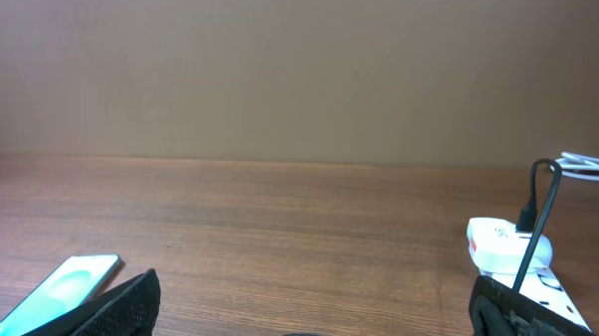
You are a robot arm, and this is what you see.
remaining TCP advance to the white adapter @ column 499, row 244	0.186 m
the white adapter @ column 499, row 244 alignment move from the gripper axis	Right by 0.178 m, down by 0.123 m
